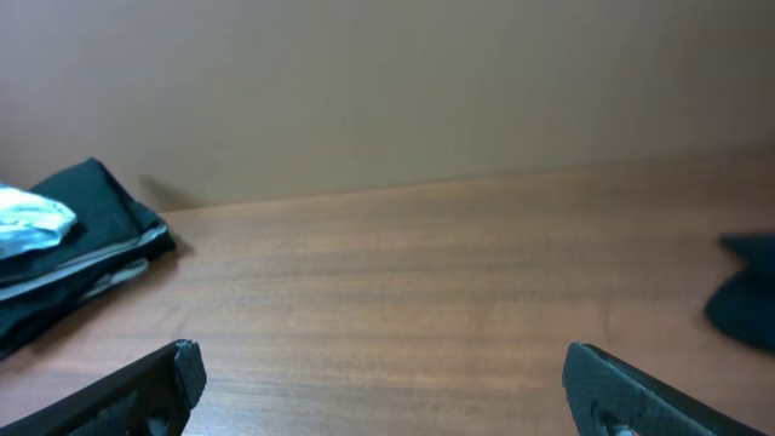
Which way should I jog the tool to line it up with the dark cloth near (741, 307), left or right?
I'd say right.
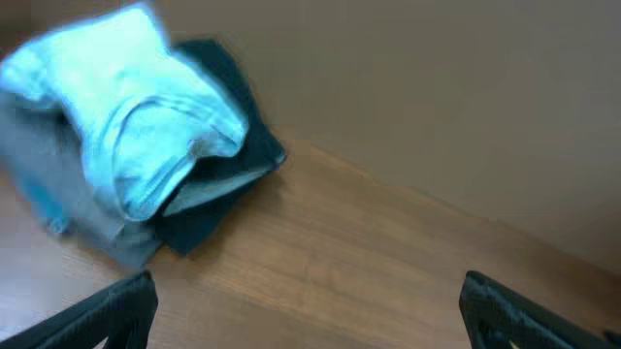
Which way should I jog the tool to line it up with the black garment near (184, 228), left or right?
I'd say left.
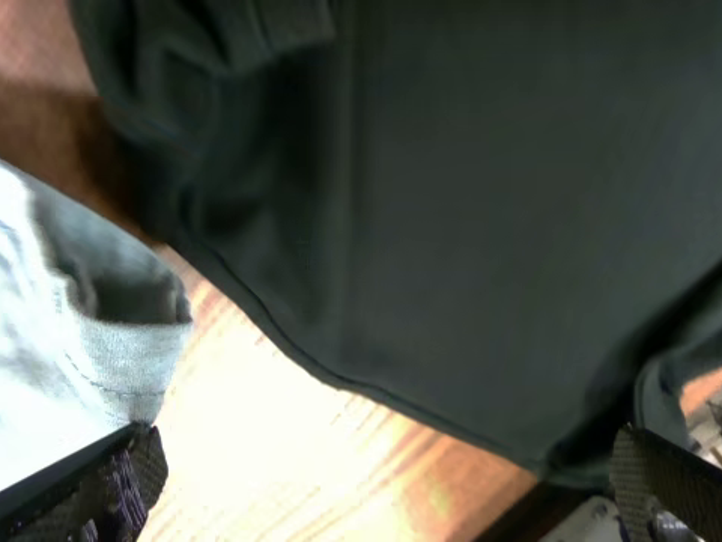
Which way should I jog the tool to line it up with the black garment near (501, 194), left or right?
I'd say right.
